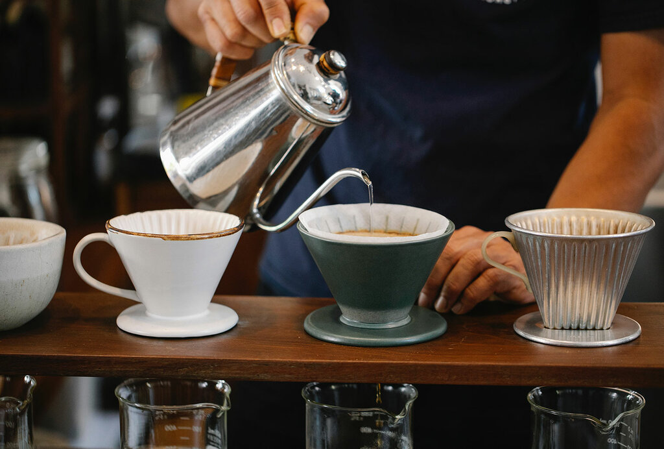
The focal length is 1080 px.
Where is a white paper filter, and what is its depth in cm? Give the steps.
Pixel: (380, 222)
Opposite edges: (299, 220), (448, 224)
Size in the image = sqrt((448 - 299)^2 + (224 - 220)^2) = 149 px
True size ≈ 11.8 cm
Distance = focal length * true size / size in the image = 1080 * 11.8 / 149 = 85.5 cm
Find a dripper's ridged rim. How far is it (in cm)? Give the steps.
Pixel: (578, 211)
Opposite edges: (504, 221), (653, 224)
Size in the image = sqrt((653 - 504)^2 + (224 - 221)^2) = 149 px
True size ≈ 11.1 cm
Distance = focal length * true size / size in the image = 1080 * 11.1 / 149 = 80.5 cm
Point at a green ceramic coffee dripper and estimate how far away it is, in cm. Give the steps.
Pixel: (375, 272)
Opposite edges: (366, 203), (382, 345)
Size in the image = sqrt((382 - 366)^2 + (345 - 203)^2) = 143 px
True size ≈ 10.8 cm
Distance = focal length * true size / size in the image = 1080 * 10.8 / 143 = 81.6 cm
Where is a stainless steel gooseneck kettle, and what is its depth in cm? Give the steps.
Pixel: (259, 137)
Opposite edges: (184, 196), (345, 67)
Size in the image = sqrt((345 - 184)^2 + (196 - 67)^2) = 206 px
True size ≈ 17.3 cm
Distance = focal length * true size / size in the image = 1080 * 17.3 / 206 = 90.7 cm
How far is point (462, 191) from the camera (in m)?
1.136
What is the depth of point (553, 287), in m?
0.807
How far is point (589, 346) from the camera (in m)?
0.797
